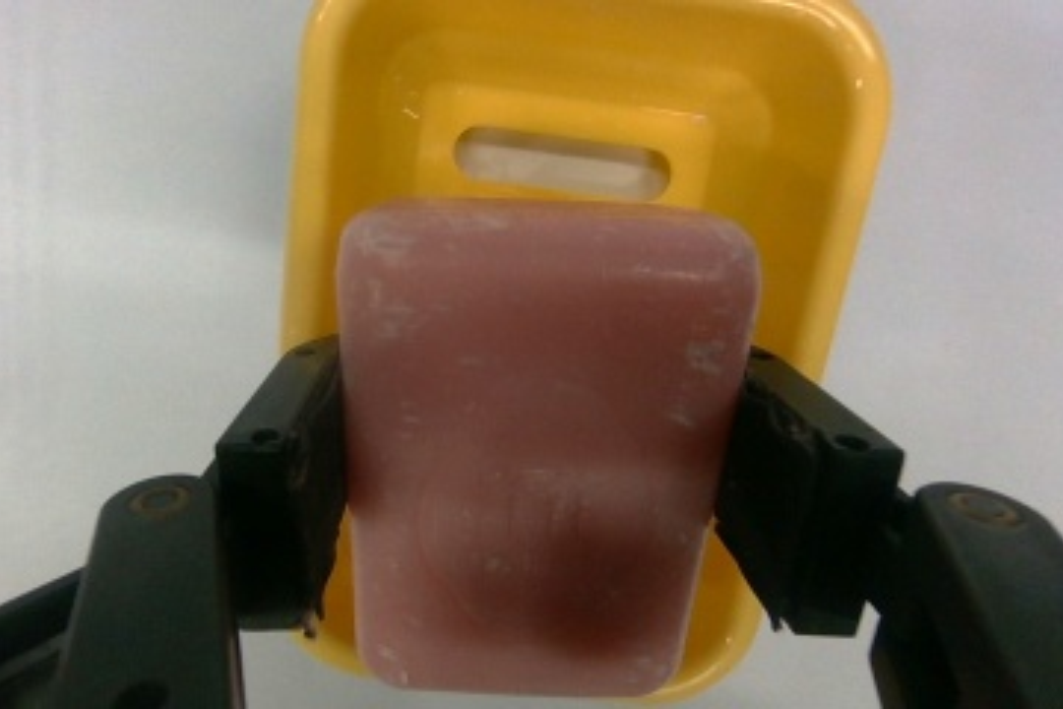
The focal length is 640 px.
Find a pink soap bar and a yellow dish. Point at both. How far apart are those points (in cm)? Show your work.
Pink soap bar: pixel (544, 317), depth ≈ 6.7 cm
Yellow dish: pixel (707, 104), depth ≈ 11.7 cm
Offset across the image ≈ 5.6 cm
Depth offset = 11.7 - 6.7 = 5.0 cm
Total distance = sqrt(offset across the image^2 + depth offset^2) = sqrt(5.6^2 + 5.0^2) = 7.5 cm
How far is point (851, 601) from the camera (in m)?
0.068
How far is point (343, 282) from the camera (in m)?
0.073
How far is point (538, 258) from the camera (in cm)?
6.7
